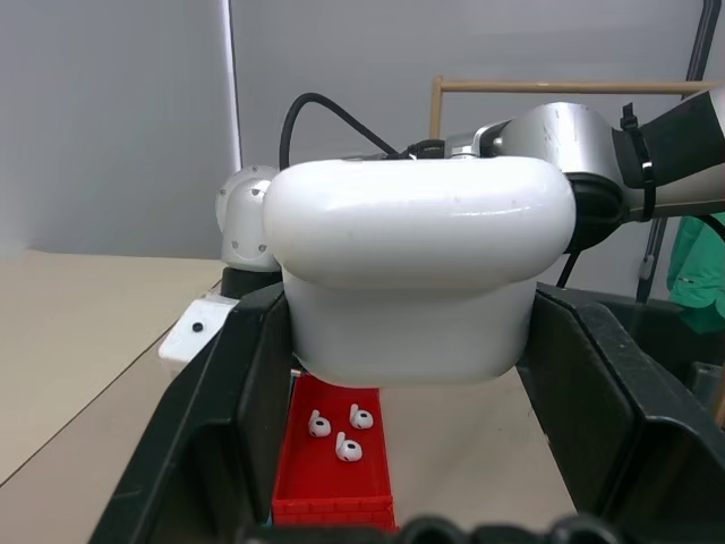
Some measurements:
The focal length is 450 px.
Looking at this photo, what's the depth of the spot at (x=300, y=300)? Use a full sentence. In this image, the depth of the spot at (x=300, y=300) is roughly 9 centimeters.
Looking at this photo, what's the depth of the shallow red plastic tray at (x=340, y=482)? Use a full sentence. In this image, the depth of the shallow red plastic tray at (x=340, y=482) is roughly 28 centimeters.
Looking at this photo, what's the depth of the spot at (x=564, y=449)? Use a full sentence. In this image, the depth of the spot at (x=564, y=449) is roughly 8 centimeters.
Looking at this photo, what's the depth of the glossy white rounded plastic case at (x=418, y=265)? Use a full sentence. In this image, the depth of the glossy white rounded plastic case at (x=418, y=265) is roughly 7 centimeters.
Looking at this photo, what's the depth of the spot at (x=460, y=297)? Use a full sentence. In this image, the depth of the spot at (x=460, y=297) is roughly 8 centimeters.
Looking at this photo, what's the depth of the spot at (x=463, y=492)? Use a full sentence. In this image, the depth of the spot at (x=463, y=492) is roughly 28 centimeters.
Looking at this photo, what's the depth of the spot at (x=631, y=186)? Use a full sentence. From the viewpoint of this photo, the spot at (x=631, y=186) is 26 centimeters away.
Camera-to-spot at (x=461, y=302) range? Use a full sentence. The spot at (x=461, y=302) has a depth from the camera of 8 centimeters.
